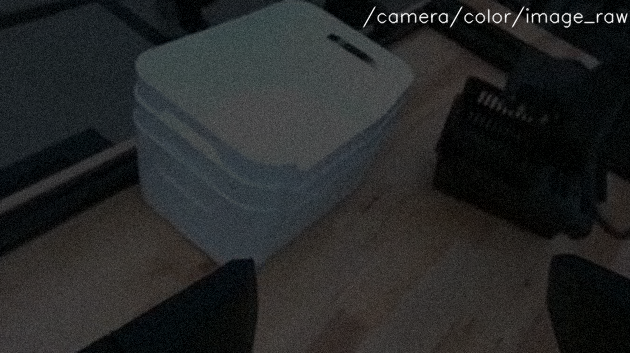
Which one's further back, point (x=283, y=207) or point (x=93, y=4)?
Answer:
point (x=93, y=4)
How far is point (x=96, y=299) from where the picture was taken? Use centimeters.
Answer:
42.7
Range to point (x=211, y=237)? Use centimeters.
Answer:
45.7
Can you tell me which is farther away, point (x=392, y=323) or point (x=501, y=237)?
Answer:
point (x=501, y=237)
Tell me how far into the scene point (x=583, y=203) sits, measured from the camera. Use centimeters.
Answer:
45.4
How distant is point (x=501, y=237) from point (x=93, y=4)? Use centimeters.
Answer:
203.7
